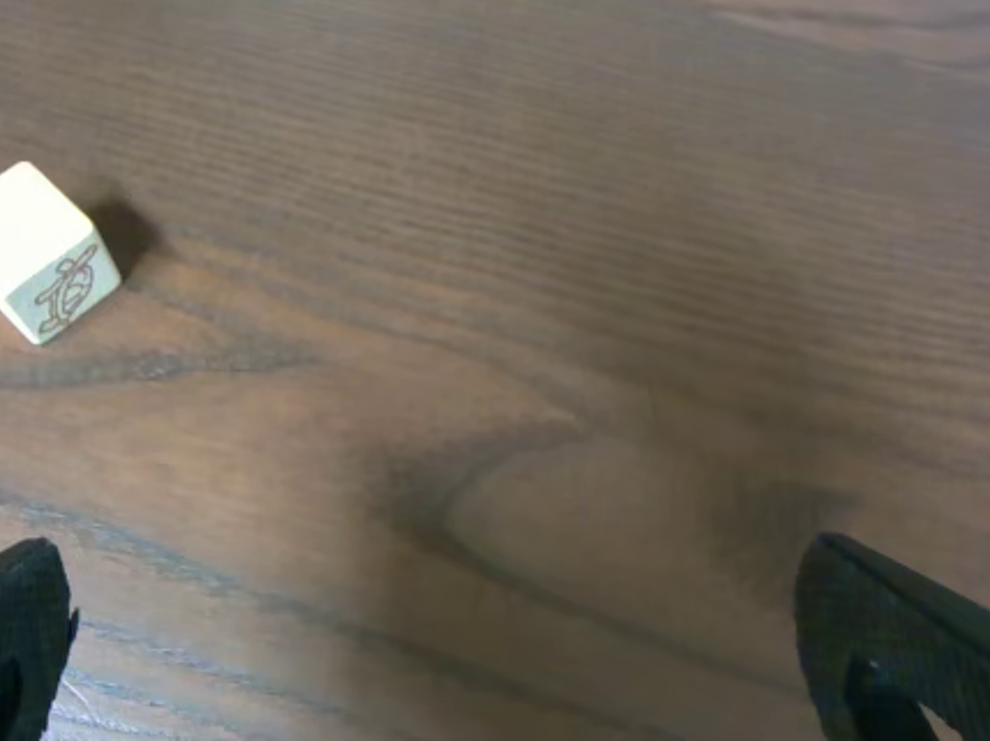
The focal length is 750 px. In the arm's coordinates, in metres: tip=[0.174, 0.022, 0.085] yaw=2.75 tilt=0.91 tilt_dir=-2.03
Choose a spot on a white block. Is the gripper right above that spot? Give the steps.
White block: pixel (19, 236)
Going straight down, the gripper lands at: (382, 648)
Offset right in the image ~ -0.096 m
Offset up in the image ~ 0.090 m
Image right, in the arm's axes = (cos(yaw), sin(yaw)) = (cos(2.75), sin(2.75)) = (-0.924, 0.382)
Image up, in the arm's axes = (-sin(yaw), cos(yaw)) = (-0.382, -0.924)
Move = offset right * image right + offset up * image up = -0.096 * (-0.924, 0.382) + 0.090 * (-0.382, -0.924) = (0.054, -0.120) m
New position = tip + move = (0.174, 0.022) + (0.054, -0.120) = (0.228, -0.098) m
Distance to move = sqrt(0.054**2 + (-0.120)**2) = 0.132 m
Lined up (within 0.02 m)? 0.132 >= 0.02, so no
